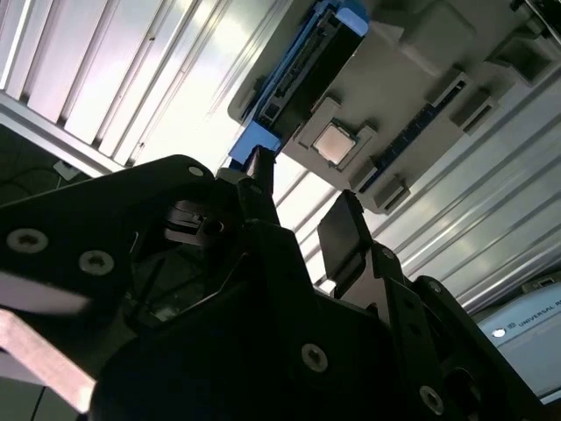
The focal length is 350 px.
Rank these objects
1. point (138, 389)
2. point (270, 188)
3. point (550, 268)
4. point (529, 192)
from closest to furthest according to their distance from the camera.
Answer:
point (138, 389), point (270, 188), point (529, 192), point (550, 268)

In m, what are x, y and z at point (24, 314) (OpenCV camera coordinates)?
(-0.046, 0.019, 0.063)

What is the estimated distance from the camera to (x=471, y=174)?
1.235ft

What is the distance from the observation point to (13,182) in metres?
1.36

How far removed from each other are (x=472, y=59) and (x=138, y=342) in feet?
1.17

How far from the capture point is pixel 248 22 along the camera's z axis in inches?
12.24

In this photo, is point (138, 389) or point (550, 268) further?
point (550, 268)

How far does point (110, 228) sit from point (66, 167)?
1462 mm

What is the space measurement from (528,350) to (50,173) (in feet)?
5.06

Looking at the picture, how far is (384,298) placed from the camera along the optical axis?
9.6cm

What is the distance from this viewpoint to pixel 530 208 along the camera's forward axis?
0.39 m

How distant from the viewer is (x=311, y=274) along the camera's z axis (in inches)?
18.14

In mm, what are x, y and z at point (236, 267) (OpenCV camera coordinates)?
(-11, 16, 93)

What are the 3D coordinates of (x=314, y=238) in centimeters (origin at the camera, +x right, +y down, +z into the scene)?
(4.3, 3.8, 43.3)

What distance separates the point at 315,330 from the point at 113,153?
37.8 cm

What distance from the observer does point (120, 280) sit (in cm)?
6.7

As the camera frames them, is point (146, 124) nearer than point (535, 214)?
Yes

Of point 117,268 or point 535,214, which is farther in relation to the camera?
point 535,214

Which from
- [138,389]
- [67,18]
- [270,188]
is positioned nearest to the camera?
[138,389]

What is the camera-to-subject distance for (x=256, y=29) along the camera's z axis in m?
0.31

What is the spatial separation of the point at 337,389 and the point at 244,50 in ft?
1.04

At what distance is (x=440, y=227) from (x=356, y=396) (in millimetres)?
388

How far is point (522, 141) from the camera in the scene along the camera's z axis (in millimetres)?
355
